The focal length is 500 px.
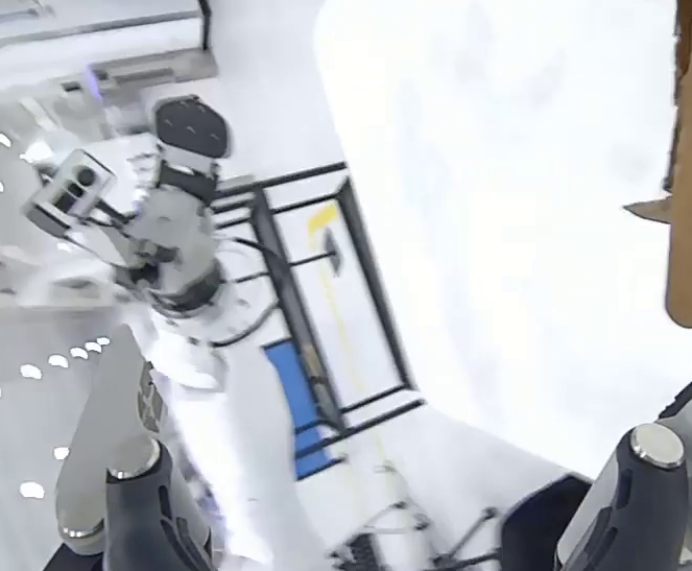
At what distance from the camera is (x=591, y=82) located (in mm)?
314

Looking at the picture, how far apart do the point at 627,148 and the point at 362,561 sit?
11.132ft

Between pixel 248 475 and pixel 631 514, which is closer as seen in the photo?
pixel 631 514

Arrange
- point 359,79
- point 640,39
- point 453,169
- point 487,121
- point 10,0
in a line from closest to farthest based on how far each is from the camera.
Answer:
point 640,39 → point 487,121 → point 453,169 → point 359,79 → point 10,0

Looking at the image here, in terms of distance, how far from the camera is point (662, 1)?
0.825ft

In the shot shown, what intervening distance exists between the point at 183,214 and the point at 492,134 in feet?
0.876

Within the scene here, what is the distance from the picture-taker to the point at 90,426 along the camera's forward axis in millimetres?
102

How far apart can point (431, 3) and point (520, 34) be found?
13.7 centimetres

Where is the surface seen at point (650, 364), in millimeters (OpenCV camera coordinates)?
(217, 59, 330)

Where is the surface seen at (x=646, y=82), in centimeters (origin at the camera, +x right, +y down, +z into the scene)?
(17.7, -12.1, 27.5)

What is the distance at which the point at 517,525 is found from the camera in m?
1.048

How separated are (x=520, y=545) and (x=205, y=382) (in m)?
0.866

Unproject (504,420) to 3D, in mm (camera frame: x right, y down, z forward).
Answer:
(179, 159, 558)

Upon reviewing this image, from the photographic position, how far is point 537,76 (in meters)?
0.362

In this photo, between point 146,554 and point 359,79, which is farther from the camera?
point 359,79

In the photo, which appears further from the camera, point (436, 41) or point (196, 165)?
point (436, 41)

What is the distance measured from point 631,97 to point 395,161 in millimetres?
374

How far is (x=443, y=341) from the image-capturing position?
65.8 centimetres

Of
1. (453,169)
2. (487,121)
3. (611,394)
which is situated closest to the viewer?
(611,394)

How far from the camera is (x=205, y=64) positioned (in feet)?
14.619

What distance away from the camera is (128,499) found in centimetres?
8.4

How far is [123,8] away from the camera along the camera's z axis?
4.036 metres

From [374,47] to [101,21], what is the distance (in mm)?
4246
